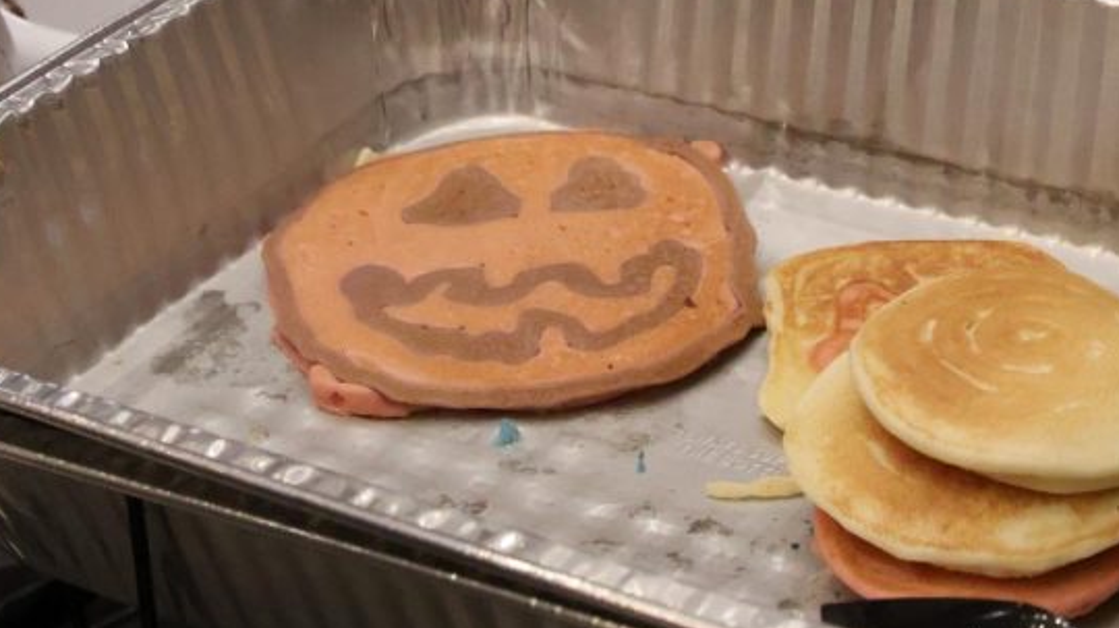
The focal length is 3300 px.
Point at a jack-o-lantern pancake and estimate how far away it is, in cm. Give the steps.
Position in the image: (512, 272)
Endpoints: (274, 301), (751, 247)
Span in the image = sqrt((751 - 274)^2 + (301 - 247)^2) = 480 px
True span: about 16.0 cm
Depth = focal length * true span / span in the image = 3300 * 16.0 / 480 = 110.0 cm
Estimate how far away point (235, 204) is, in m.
1.138
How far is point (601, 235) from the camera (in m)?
1.116
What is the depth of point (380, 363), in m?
1.060
